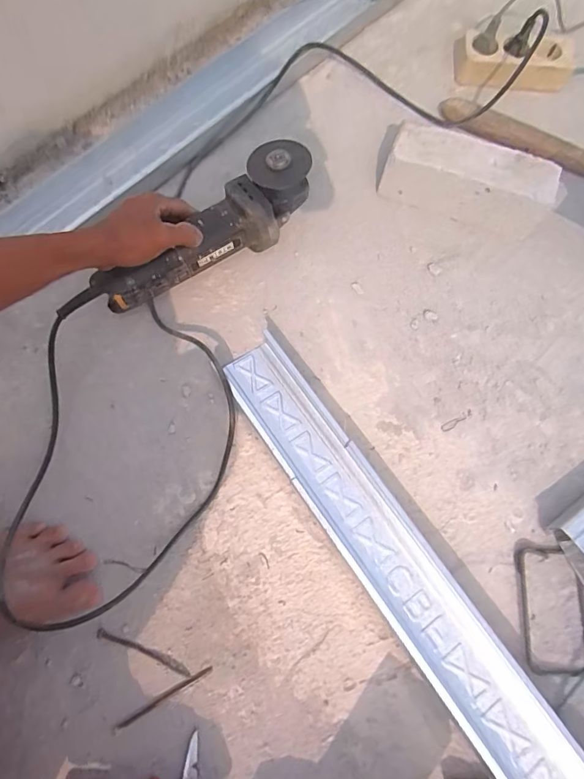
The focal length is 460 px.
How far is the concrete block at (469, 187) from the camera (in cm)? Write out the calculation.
Edges: (388, 155), (553, 208)
Real size ≈ 21.8 cm
Size in pixels = √((553 − 388)² + (208 − 155)²) = 173 px
Depth = focal length × real size ÷ size in pixels = 460 × 21.8 ÷ 173 = 58.0 cm
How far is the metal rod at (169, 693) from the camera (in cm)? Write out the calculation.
Edges: (114, 729), (211, 666)
Real size ≈ 11.1 cm
Size in pixels = √((211 − 114)² + (729 − 666)²) = 116 px
Depth = focal length × real size ÷ size in pixels = 460 × 11.1 ÷ 116 = 44.0 cm
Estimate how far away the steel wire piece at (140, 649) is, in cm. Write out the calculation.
Edges: (97, 630), (190, 672)
Real size ≈ 10.1 cm
Size in pixels = √((190 − 97)² + (672 − 630)²) = 102 px
Depth = focal length × real size ÷ size in pixels = 460 × 10.1 ÷ 102 = 45.5 cm
